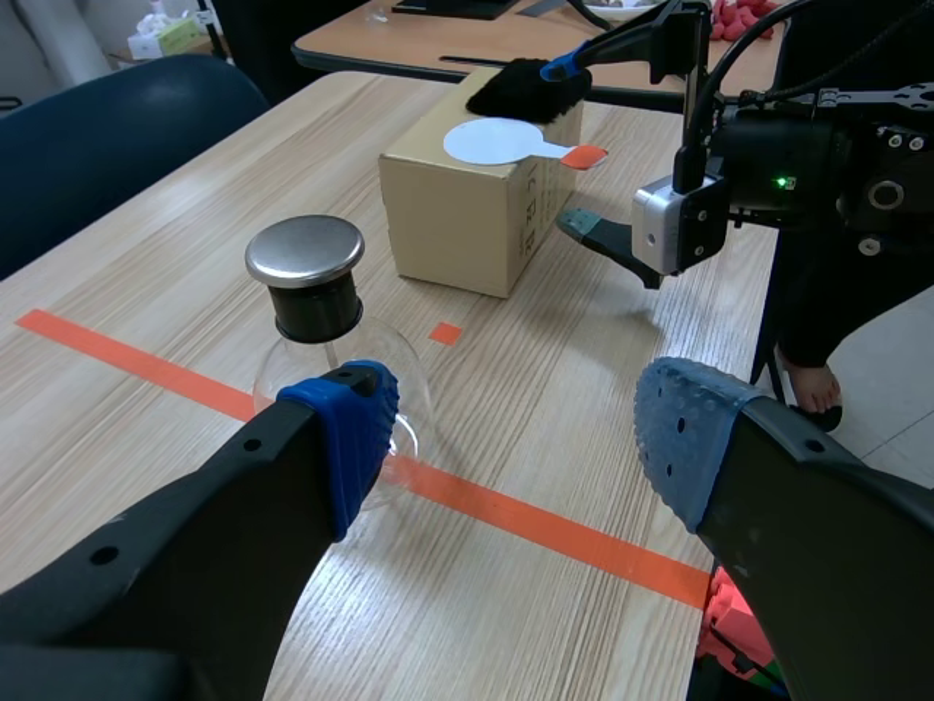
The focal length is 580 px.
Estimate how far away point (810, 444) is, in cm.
9.2
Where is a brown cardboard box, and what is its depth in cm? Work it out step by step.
Position in the image: (469, 225)
Edge pixels: (408, 130), (528, 260)
Span in the image = sqrt((528 - 408)**2 + (260 - 130)**2) = 177 px
Physical span ~ 13.2 cm
Distance = focal length * physical span / span in the image = 580 * 13.2 / 177 = 43.3 cm
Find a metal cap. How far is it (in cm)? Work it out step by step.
Position in the image: (302, 251)
Edge pixels: (246, 266), (363, 237)
Span in the image = sqrt((363 - 246)**2 + (266 - 237)**2) = 121 px
Physical span ~ 4.9 cm
Distance = focal length * physical span / span in the image = 580 * 4.9 / 121 = 23.5 cm
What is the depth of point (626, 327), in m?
0.417
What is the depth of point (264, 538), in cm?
9.2
